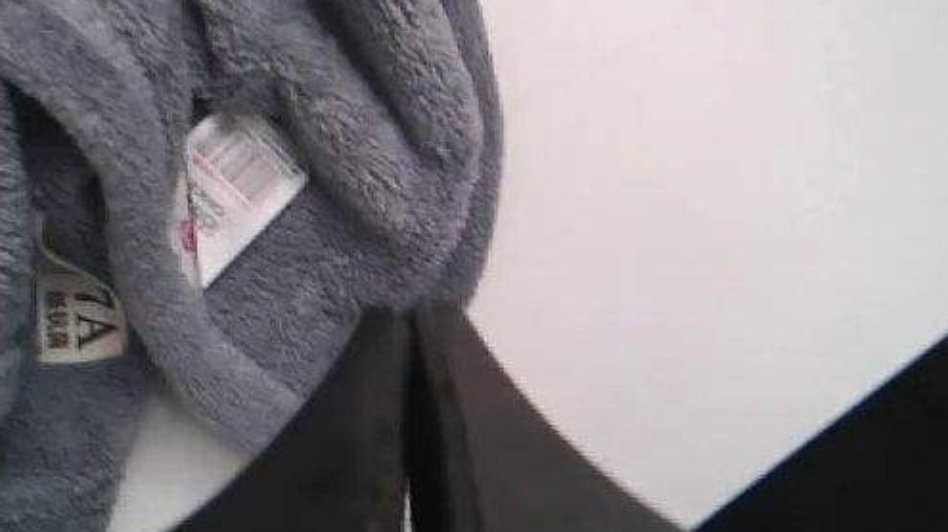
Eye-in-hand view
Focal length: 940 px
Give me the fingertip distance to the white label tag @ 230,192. About 12.7 centimetres.
